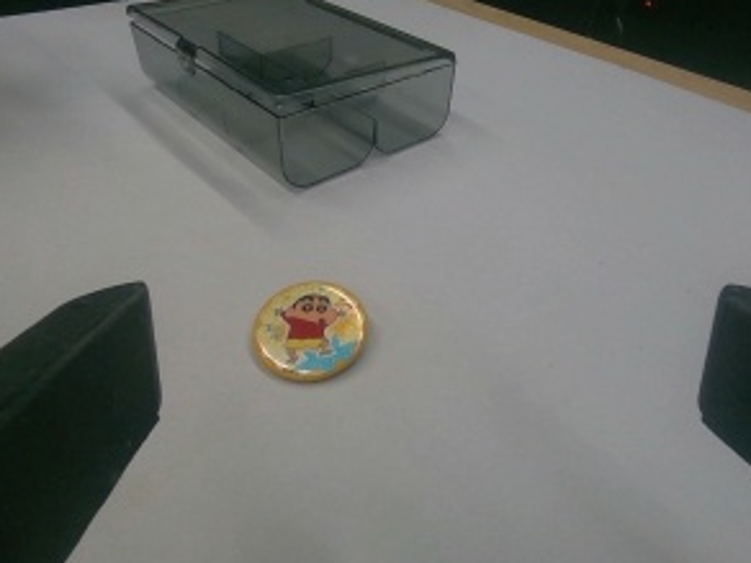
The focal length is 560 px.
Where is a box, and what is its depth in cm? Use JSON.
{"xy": [315, 86], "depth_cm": 27.4}
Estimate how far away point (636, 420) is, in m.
0.192
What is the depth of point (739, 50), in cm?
157.2
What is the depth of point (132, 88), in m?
0.394
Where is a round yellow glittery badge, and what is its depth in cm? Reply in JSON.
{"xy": [309, 322], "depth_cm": 21.1}
